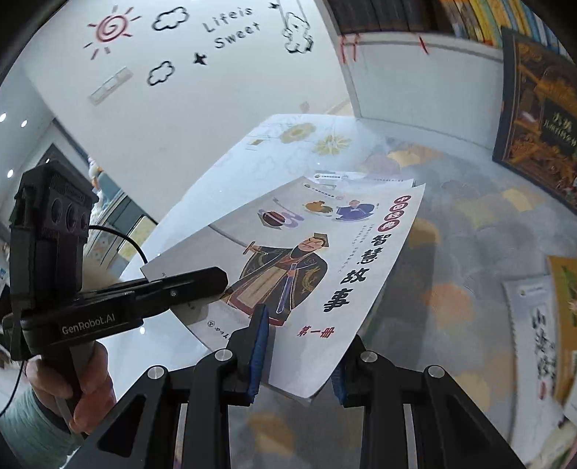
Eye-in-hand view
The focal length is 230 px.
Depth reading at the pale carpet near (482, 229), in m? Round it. 0.19 m
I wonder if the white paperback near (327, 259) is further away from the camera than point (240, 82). no
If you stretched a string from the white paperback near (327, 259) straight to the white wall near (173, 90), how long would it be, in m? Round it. 1.37 m
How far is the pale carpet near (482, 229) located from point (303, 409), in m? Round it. 0.27 m
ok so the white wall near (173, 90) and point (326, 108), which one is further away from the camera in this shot point (326, 108)
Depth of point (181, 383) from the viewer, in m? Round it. 0.06 m
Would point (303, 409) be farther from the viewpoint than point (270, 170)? no
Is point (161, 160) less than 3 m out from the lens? yes
